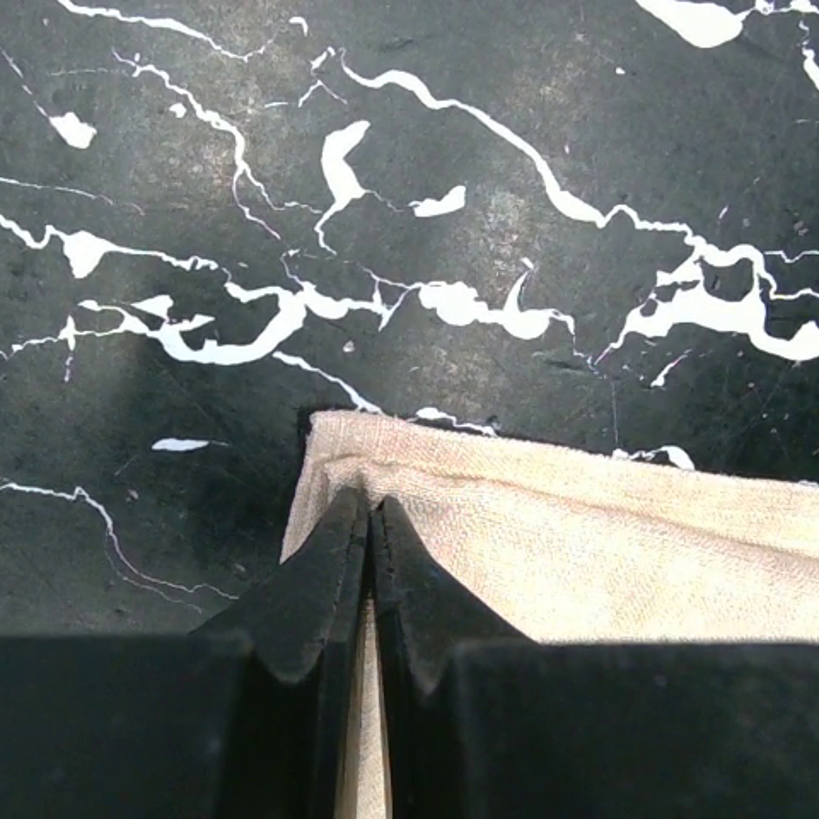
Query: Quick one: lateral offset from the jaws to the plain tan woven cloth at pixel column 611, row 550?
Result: 0.054 m to the right.
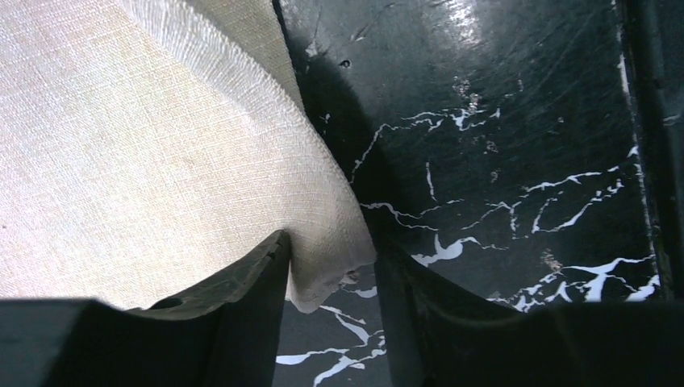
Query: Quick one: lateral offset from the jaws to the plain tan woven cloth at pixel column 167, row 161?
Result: 0.069 m to the left.
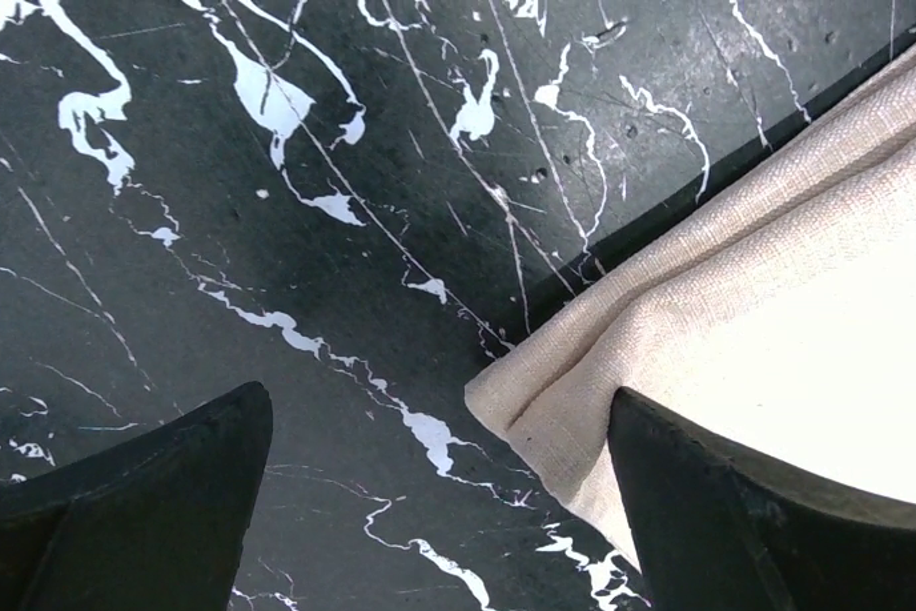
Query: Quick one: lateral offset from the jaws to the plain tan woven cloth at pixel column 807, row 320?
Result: 0.104 m to the right.
